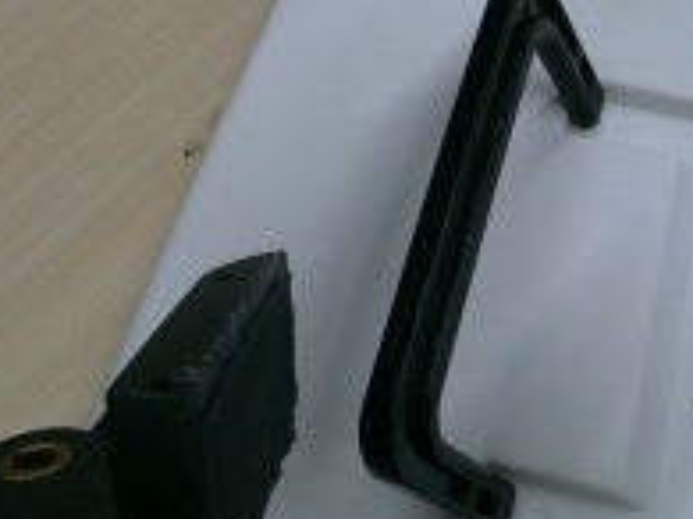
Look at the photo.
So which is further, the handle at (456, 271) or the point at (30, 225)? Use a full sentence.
In this photo, of the handle at (456, 271) and the point at (30, 225), the more distant one is the point at (30, 225).
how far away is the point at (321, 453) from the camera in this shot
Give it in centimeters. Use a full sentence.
Relative to the camera, the point at (321, 453) sits at a depth of 16.1 cm.
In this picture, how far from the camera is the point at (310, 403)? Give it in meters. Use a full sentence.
The point at (310, 403) appears at a camera distance of 0.166 m.
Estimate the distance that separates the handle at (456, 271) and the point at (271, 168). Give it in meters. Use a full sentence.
The vector from the handle at (456, 271) to the point at (271, 168) has a length of 0.074 m.
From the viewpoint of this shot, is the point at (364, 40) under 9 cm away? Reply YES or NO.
NO.
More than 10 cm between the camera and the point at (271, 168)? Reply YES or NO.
YES.
